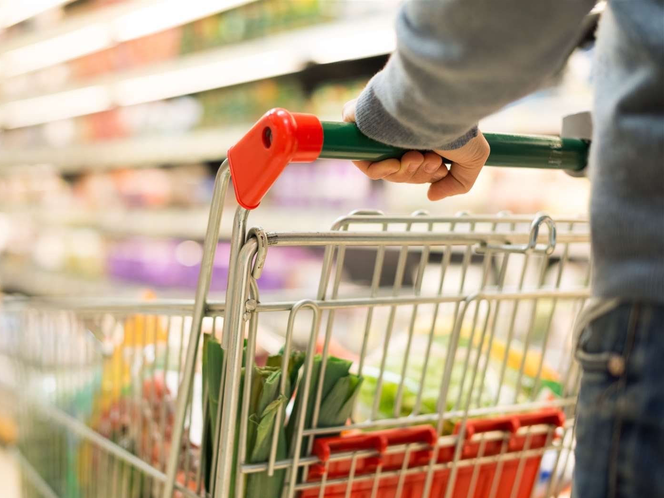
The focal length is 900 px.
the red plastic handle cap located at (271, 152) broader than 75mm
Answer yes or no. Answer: No.
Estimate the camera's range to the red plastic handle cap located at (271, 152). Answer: 736mm.
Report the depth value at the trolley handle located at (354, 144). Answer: 755mm.
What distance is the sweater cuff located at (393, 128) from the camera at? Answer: 733mm.
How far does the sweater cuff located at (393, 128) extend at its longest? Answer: 90mm.
